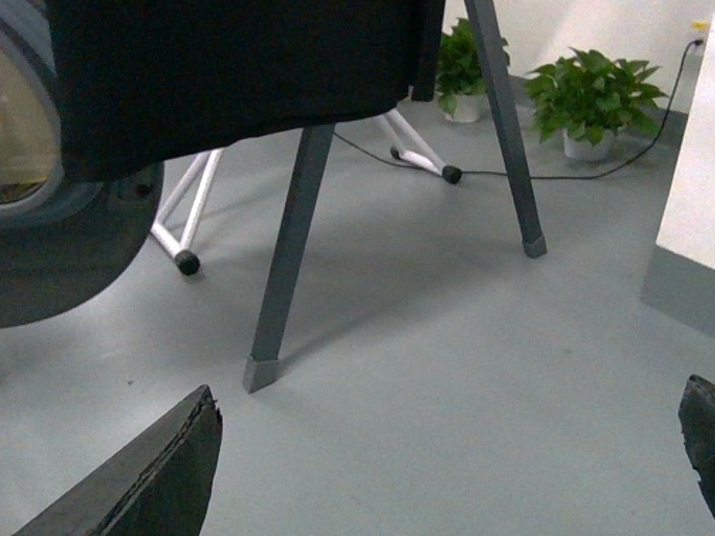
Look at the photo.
Input: what is distance of the surface at (x=190, y=460) to the camera
Output: 8.8 cm
Input: Depth-wise, how much farther is the surface at (x=515, y=189) than the surface at (x=288, y=271)?
Output: 25.5 cm
Input: Could you estimate how far the surface at (x=302, y=145) is from the camera?
Output: 76.7 cm
Input: farther from camera: the surface at (x=202, y=462) than the surface at (x=253, y=403)? Yes or no?
Output: no
